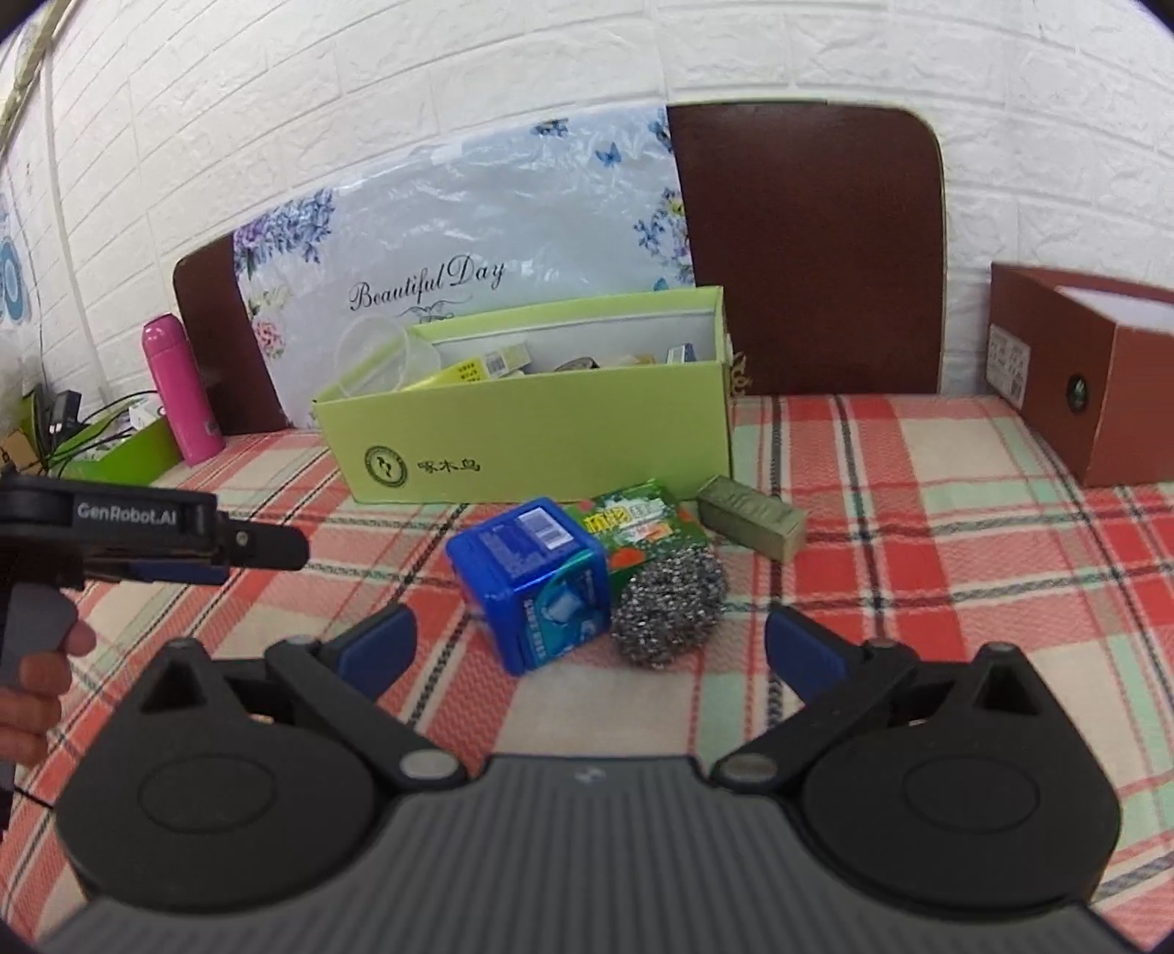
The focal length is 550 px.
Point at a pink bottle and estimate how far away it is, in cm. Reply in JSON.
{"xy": [180, 388], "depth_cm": 53.8}
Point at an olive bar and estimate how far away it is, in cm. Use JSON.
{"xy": [750, 518], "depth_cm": 27.3}
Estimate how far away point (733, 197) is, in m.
0.365
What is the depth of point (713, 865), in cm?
4.1
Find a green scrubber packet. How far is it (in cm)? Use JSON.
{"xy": [639, 524], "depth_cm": 28.7}
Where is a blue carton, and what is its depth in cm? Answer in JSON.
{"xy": [531, 579], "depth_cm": 21.6}
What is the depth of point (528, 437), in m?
0.322
